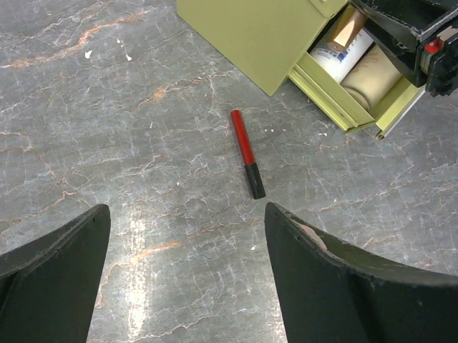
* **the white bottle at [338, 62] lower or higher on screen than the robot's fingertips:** Higher
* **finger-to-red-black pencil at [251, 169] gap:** 0.196 m
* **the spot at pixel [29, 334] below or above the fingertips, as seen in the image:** Below
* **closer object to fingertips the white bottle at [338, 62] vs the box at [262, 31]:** The box
